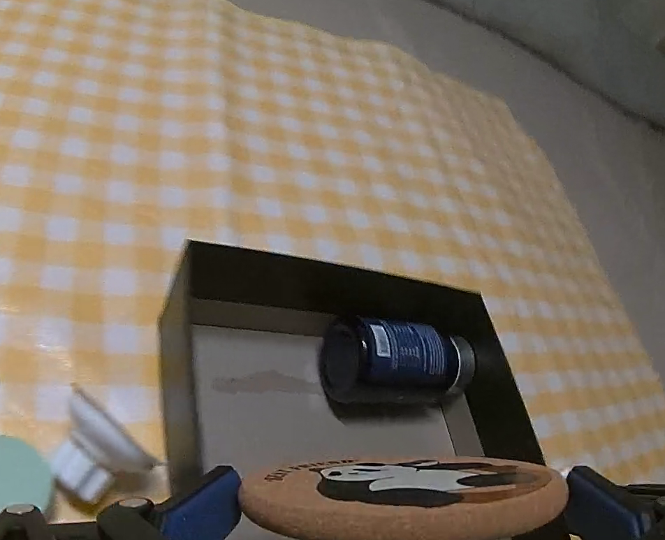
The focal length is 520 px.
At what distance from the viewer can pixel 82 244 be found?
0.30 metres

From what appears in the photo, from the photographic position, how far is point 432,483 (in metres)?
0.12

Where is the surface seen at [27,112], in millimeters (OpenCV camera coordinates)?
(-234, -128, 338)

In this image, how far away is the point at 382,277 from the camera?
12.07 inches

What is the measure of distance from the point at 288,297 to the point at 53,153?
0.675 feet

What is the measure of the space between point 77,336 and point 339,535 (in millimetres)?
217

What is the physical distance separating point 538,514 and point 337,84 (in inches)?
21.09

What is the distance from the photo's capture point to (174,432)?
0.23 meters

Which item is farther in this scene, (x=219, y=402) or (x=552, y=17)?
(x=552, y=17)

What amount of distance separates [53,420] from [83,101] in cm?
26.5

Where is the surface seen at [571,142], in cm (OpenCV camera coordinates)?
(42.0, -24.5, 85.9)

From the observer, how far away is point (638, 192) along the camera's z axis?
0.90 m

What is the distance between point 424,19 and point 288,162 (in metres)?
0.59

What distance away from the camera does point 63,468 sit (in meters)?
0.19

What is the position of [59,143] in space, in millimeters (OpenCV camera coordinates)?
(-201, -98, 338)

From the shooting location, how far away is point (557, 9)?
106.1 centimetres

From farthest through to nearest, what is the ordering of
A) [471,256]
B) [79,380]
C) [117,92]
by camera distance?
1. [471,256]
2. [117,92]
3. [79,380]

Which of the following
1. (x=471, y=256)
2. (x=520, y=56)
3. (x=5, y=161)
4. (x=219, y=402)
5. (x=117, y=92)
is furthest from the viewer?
(x=520, y=56)

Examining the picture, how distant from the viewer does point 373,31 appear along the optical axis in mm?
722

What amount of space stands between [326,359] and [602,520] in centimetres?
22.4

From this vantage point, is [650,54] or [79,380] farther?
[650,54]

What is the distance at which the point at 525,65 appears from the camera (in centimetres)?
101.6

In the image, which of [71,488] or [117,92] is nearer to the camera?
[71,488]
